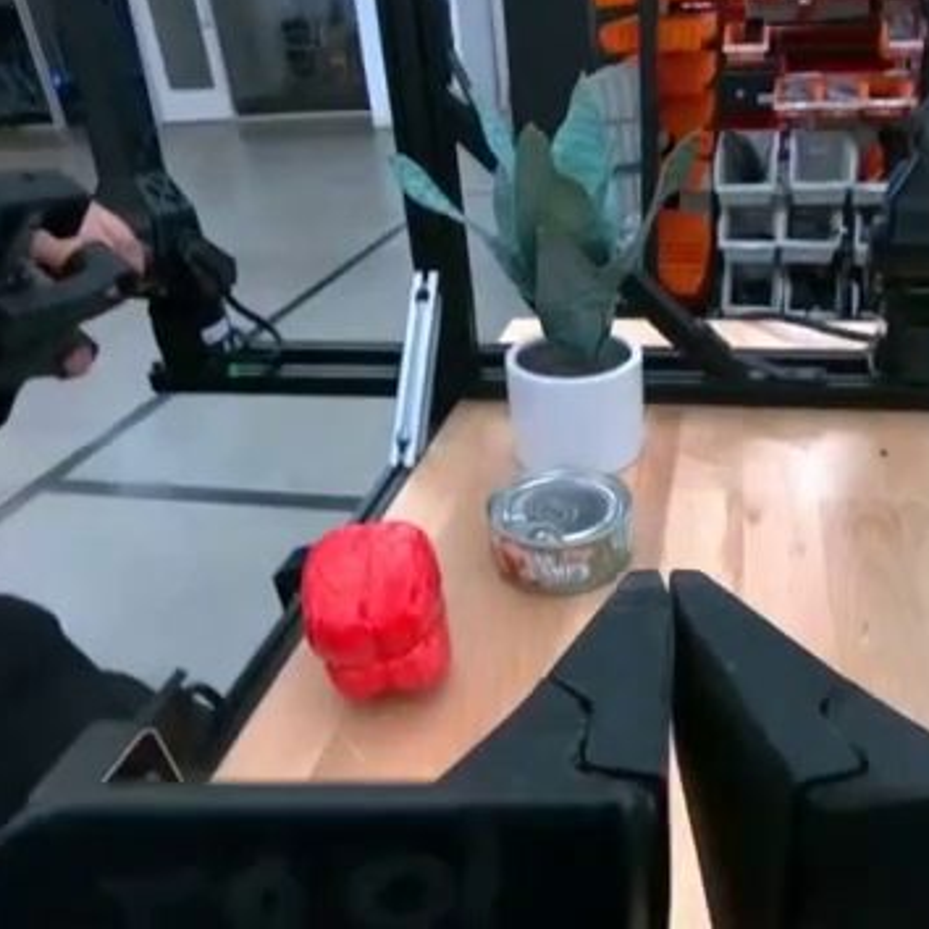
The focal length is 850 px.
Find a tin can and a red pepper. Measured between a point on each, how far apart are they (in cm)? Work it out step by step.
Tin can: pixel (560, 518), depth: about 47.2 cm
Red pepper: pixel (373, 602), depth: about 38.3 cm
Difference in the image plane: about 8.9 cm
Depth difference = 47.2 - 38.3 = 8.9 cm
Total distance = sqrt(difference in the image plane^2 + depth difference^2) = sqrt(8.9^2 + 8.9^2) = 12.6 cm
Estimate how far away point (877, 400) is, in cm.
64.0
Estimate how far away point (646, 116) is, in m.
2.563
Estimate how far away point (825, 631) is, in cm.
43.6
